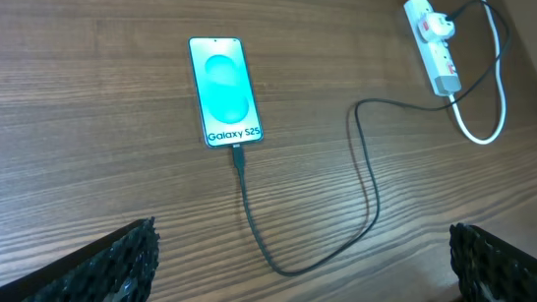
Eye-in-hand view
Along the gripper's forward direction, how far do the fingertips have left to the phone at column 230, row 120? Answer: about 278 mm
I need to center on the phone. Shift left or right? Answer: left
